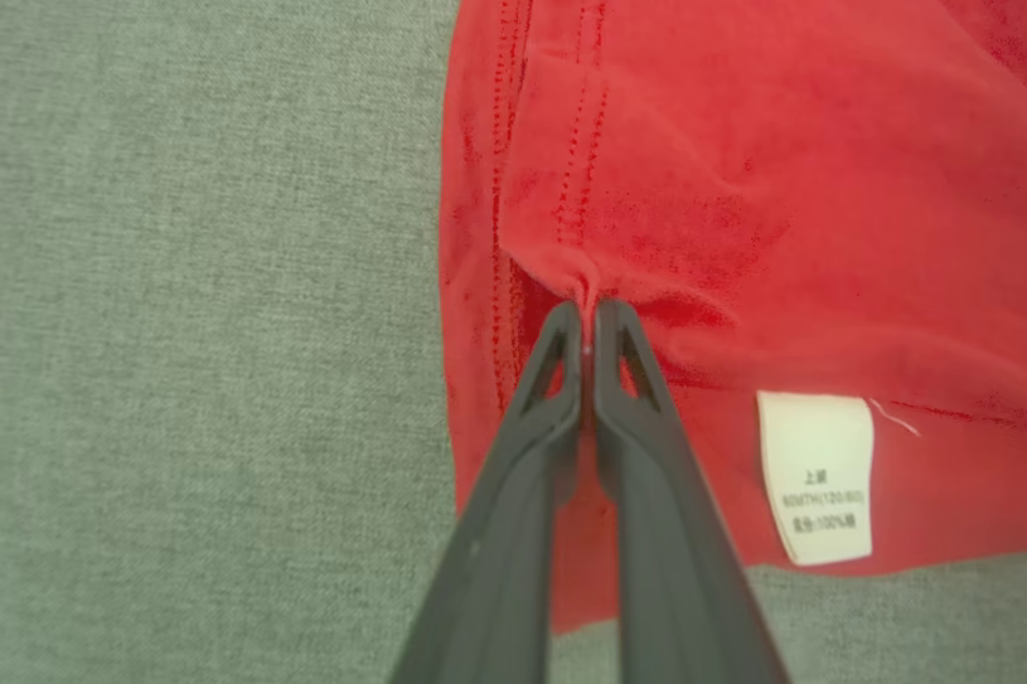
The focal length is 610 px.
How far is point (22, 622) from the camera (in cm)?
12.2
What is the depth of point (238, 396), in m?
0.13
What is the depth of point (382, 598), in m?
0.13
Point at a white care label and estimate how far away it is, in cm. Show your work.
Pixel: (817, 436)
Endpoints: (815, 396), (815, 564)
Span in pixels = 564 - 396 = 168 px
Real span ≈ 3.6 cm
Distance from the camera = focal length * real span / span in pixels = 610 * 3.6 / 168 = 13.1 cm
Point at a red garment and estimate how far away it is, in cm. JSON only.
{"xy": [924, 153], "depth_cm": 14.9}
